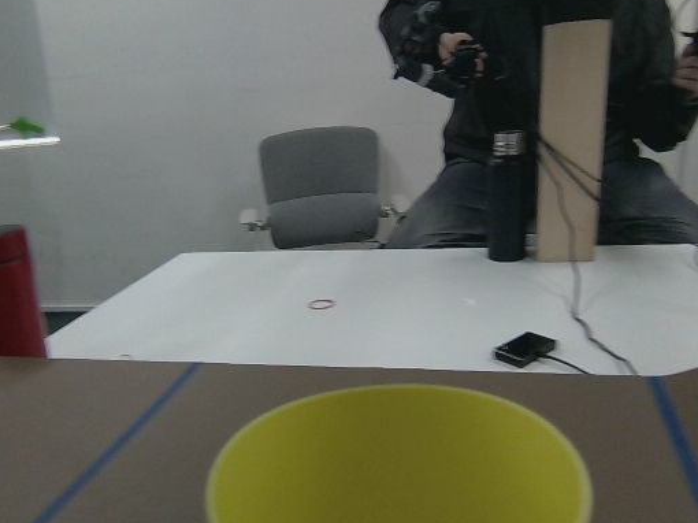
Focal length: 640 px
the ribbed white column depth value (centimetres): ribbed white column not found
point (x=368, y=311) camera depth (centimetres): 94.8
red bottle pixel: (x=3, y=292)
point (x=140, y=319) depth (centimetres): 99.7
